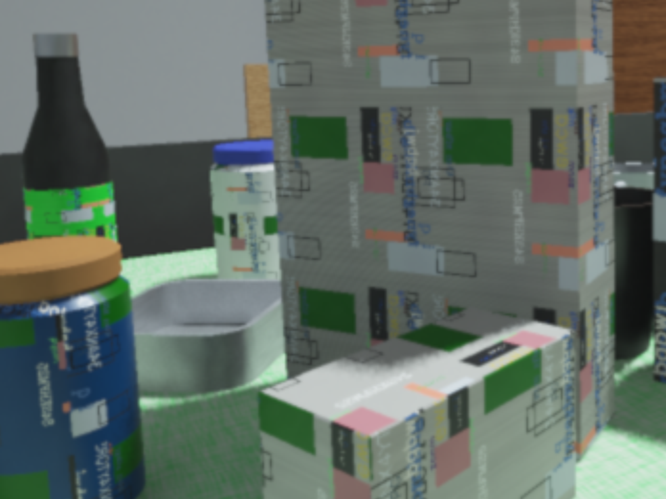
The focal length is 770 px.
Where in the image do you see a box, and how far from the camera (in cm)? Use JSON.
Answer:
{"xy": [444, 102], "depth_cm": 39.1}

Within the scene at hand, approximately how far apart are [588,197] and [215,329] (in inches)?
13.88

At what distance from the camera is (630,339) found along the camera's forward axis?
50.2 cm

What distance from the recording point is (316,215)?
459 millimetres

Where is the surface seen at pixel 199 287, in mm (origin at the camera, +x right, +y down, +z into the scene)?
(-99, 27, 653)

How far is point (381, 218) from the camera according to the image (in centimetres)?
43.2

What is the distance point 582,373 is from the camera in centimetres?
38.1

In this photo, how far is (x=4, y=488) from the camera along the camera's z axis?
1.218 feet

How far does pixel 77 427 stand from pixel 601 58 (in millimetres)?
294

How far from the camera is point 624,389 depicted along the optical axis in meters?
0.462

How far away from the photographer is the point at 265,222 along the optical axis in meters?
0.725

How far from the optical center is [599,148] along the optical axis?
14.91 inches

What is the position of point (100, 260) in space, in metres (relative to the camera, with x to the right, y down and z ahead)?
(-0.097, 0.003, 0.369)
